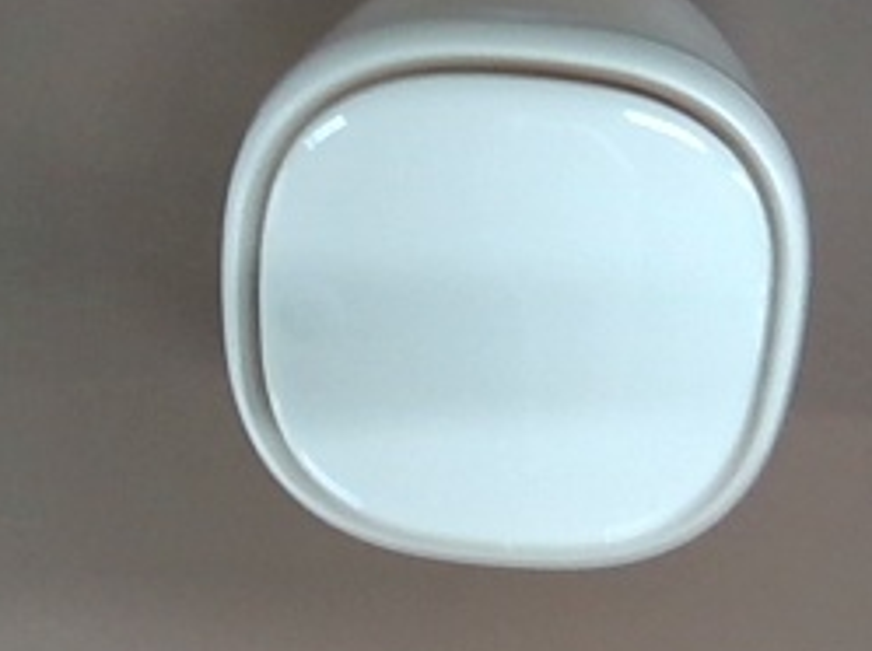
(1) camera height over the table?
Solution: The lens's height over the table is 41.2 cm.
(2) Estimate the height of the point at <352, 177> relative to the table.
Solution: Relative to the table, the height of the point at <352, 177> is 13.8 cm.
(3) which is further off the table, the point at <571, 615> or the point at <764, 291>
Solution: Of the point at <571, 615> and the point at <764, 291>, the point at <764, 291> is higher.
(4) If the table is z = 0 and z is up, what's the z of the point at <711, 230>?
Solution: Measured up from the table, the point at <711, 230> is at 13.8 cm.
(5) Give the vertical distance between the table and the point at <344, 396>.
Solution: The point at <344, 396> is 13.9 cm above the table.
